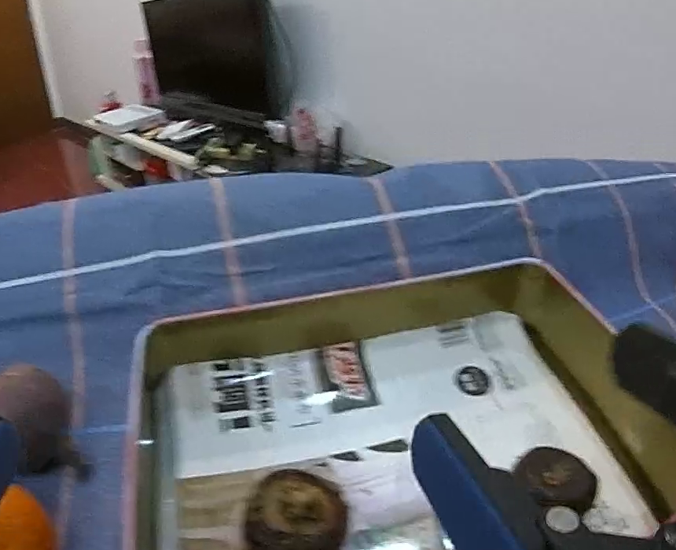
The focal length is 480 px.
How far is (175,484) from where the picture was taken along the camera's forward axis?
0.569 ft

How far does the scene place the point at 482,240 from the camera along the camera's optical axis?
272 mm

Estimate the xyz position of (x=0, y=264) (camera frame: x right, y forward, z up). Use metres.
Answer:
(-0.188, 0.222, 0.006)

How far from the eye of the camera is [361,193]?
10.67 inches

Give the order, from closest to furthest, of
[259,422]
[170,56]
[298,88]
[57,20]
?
[259,422]
[298,88]
[170,56]
[57,20]

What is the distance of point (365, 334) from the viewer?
0.233 metres

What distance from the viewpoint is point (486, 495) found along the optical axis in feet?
0.270

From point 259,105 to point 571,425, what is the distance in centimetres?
146.4

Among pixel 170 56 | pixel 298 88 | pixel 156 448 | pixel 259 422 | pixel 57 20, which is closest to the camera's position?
pixel 156 448

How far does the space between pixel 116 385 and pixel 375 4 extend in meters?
1.281

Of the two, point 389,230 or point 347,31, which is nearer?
point 389,230

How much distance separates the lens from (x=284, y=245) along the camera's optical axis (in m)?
0.253

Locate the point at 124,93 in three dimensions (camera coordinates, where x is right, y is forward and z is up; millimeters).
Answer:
(-1213, 2503, 1098)

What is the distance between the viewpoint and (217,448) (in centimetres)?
19.1

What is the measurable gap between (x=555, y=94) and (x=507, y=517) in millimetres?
1108

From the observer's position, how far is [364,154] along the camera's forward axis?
57.45 inches

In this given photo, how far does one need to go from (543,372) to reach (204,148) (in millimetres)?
1412

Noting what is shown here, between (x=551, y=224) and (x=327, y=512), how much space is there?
22.2 cm

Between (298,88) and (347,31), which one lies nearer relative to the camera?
(347,31)

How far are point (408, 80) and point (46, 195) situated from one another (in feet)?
7.399

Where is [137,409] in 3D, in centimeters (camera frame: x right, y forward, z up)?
(-6.7, 15.0, -4.7)

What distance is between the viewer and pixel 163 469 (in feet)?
0.583

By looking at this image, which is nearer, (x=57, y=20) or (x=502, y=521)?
(x=502, y=521)
